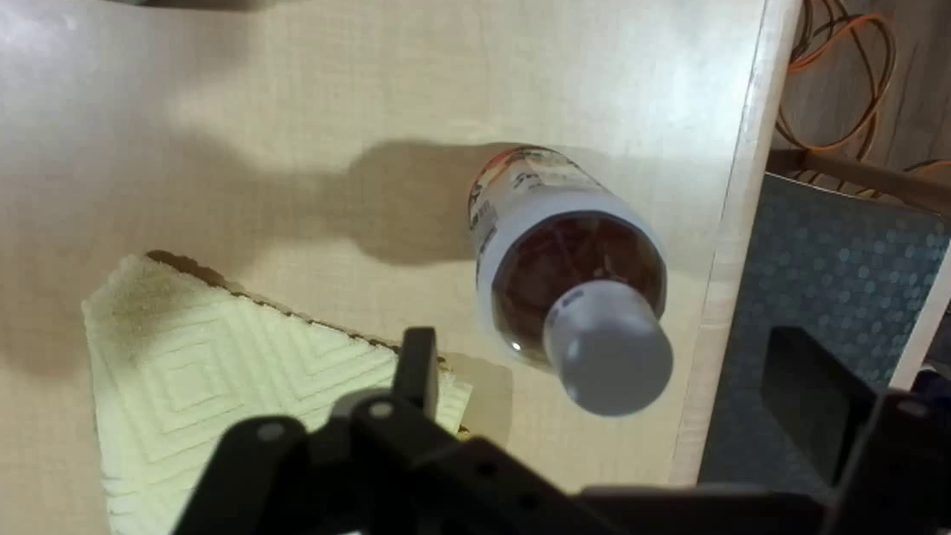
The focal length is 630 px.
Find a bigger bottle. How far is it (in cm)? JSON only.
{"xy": [570, 250], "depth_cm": 19.5}
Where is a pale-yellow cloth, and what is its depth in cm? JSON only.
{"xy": [207, 362], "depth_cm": 33.9}
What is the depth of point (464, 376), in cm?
39.3
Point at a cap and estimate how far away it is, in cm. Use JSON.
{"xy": [604, 340], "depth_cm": 16.3}
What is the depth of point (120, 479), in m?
0.32
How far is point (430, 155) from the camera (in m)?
0.35
